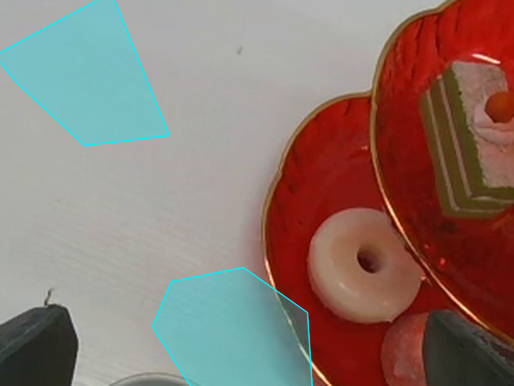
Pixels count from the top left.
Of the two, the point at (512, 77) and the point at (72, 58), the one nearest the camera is the point at (512, 77).
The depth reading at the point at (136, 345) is 359 millimetres.
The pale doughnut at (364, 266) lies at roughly 392 millimetres from the camera.
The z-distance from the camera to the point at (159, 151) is 416 millimetres.
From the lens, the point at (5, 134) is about 396 millimetres away.
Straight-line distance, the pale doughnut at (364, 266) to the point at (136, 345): 139 millimetres.
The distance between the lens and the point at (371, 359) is 384 millimetres.
